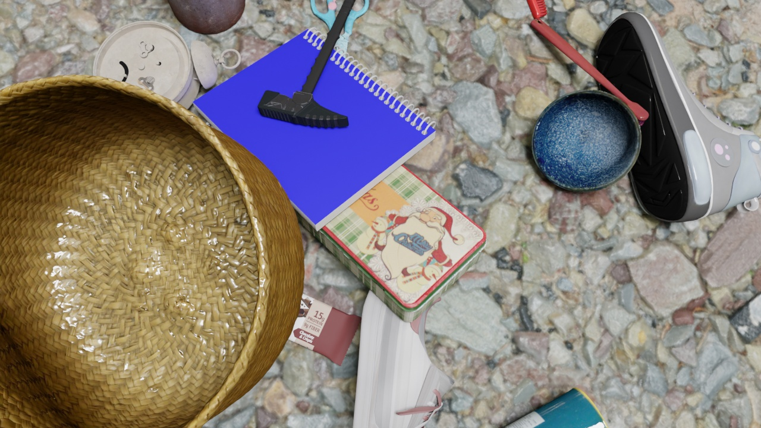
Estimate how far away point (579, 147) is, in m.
0.594
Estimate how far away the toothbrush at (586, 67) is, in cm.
64.2
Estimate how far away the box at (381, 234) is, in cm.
55.8
